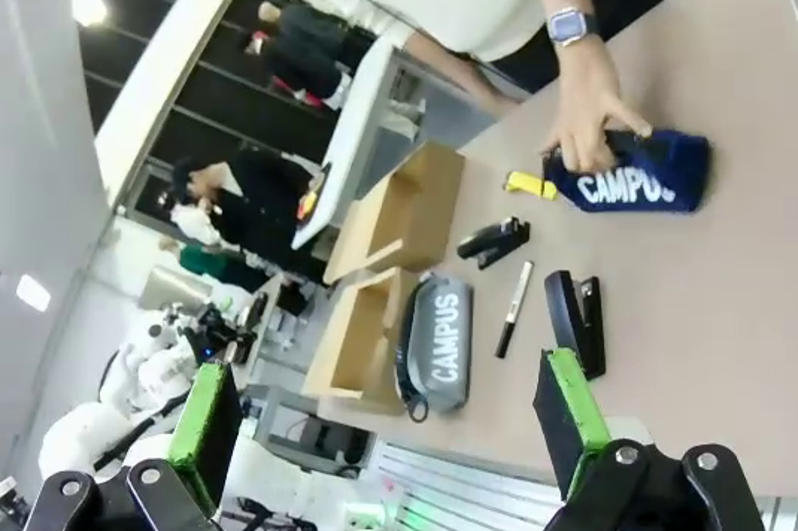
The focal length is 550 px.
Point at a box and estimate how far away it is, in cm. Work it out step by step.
Pixel: (399, 227)
Edge pixels: (381, 270), (429, 142)
Span in pixels = √((429 − 381)² + (270 − 142)²) = 137 px
Actual span ≈ 25.4 cm
Distance = focal length × actual span / span in pixels = 550 × 25.4 / 137 = 102.0 cm
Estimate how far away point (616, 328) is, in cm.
50.2
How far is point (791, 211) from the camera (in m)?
0.349
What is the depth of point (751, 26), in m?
0.426
